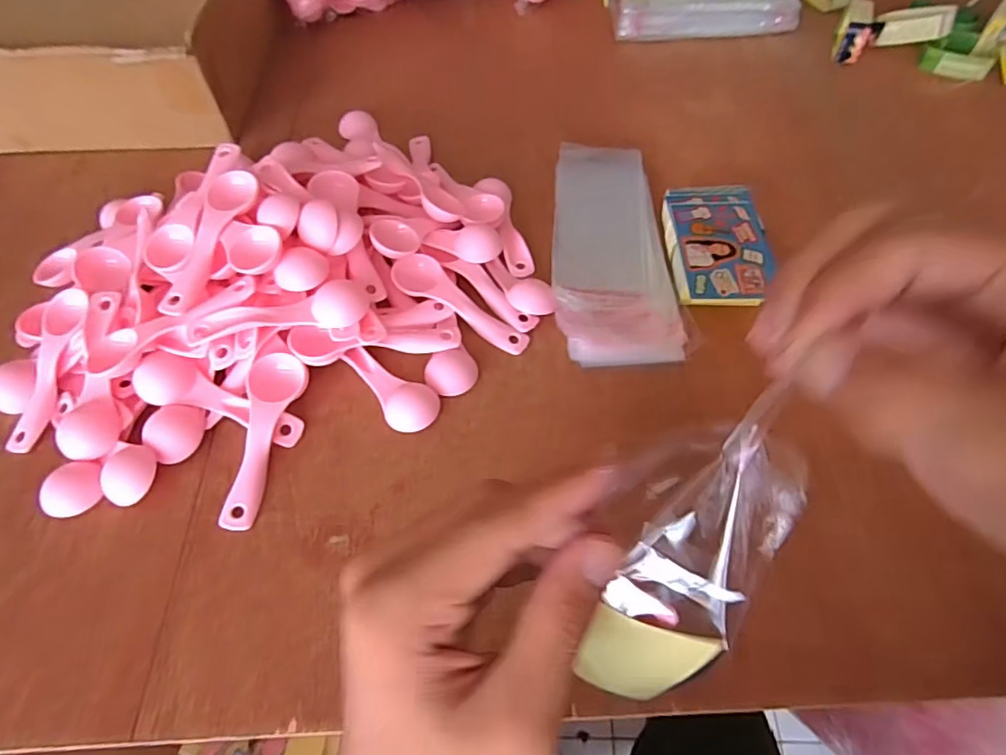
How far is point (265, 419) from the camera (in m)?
0.358
